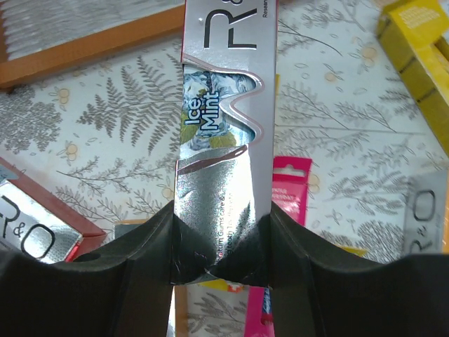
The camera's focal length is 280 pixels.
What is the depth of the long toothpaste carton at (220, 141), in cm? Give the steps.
Physical size ≈ 4.3 cm
Endpoints: (180, 139), (272, 144)
Size in the image = √((272 - 180)² + (144 - 139)²) = 92 px
Depth = focal length × physical size / size in the image = 280 × 4.3 / 92 = 13.1 cm
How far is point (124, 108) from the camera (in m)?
0.267
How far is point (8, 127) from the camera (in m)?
0.276
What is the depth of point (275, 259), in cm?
10.8
